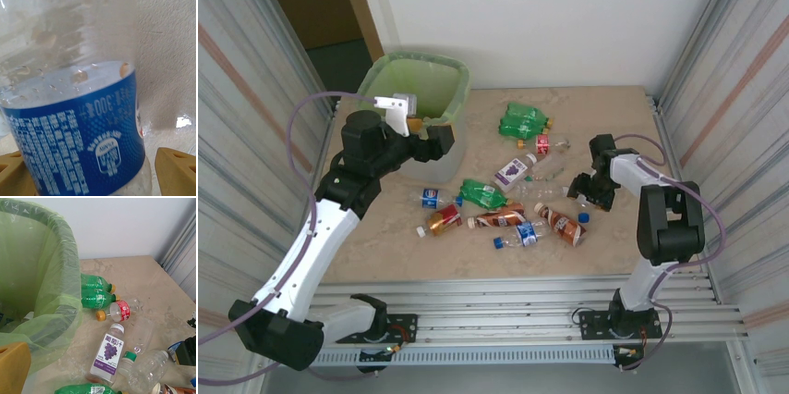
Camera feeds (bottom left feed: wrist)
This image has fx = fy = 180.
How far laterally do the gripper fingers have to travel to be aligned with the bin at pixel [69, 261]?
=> left: 0.050 m
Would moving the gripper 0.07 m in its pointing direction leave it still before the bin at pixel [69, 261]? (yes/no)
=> yes
